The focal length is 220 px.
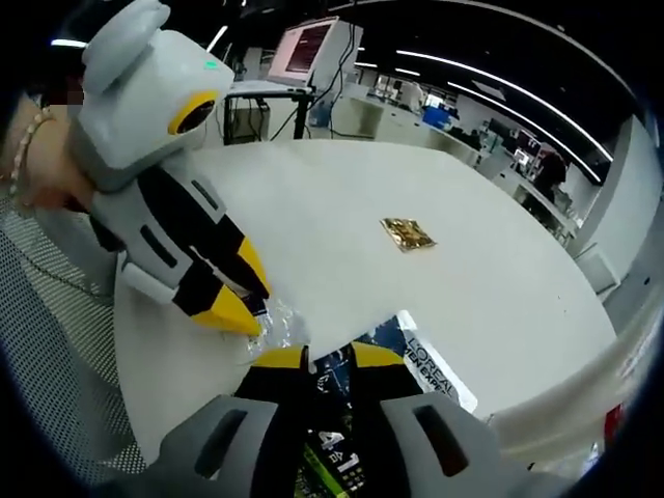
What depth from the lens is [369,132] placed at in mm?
3122

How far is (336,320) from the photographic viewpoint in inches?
6.88

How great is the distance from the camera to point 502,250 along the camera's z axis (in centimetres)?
32.5

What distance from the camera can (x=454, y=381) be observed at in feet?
0.461

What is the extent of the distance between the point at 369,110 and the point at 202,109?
3641 mm

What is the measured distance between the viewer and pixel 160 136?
0.205ft

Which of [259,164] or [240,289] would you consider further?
[259,164]

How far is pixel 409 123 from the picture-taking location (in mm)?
2189

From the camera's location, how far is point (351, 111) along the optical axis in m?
2.971

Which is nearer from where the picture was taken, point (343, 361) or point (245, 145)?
point (343, 361)

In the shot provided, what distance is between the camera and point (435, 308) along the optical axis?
20.0 centimetres

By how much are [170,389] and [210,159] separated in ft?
1.302

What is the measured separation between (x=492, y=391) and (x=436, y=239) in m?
0.221

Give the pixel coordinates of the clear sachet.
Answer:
(280, 330)

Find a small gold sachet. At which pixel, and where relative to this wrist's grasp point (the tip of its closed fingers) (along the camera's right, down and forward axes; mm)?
[408, 233], offset (97, -77, 160)

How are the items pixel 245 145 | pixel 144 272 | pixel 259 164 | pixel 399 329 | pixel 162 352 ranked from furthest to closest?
pixel 245 145
pixel 259 164
pixel 399 329
pixel 162 352
pixel 144 272

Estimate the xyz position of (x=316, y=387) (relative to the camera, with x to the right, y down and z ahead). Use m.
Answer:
(-0.008, 0.093, 0.128)

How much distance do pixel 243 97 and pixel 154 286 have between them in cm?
51.4

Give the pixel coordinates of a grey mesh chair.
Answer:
[52, 311]

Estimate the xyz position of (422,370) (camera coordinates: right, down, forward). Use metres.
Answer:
(0.074, 0.096, 0.144)
